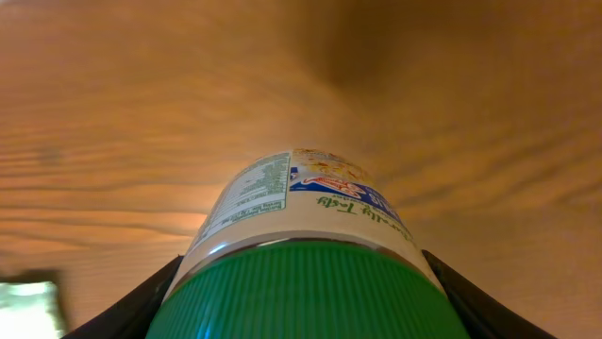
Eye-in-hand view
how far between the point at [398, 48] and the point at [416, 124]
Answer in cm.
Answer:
5.3
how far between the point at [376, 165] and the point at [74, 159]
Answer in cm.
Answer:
23.8
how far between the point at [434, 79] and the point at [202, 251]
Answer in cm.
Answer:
19.6
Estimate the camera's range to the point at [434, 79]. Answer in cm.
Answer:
20.7
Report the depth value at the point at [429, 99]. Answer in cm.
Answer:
21.0
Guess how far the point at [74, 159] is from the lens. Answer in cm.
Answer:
24.3
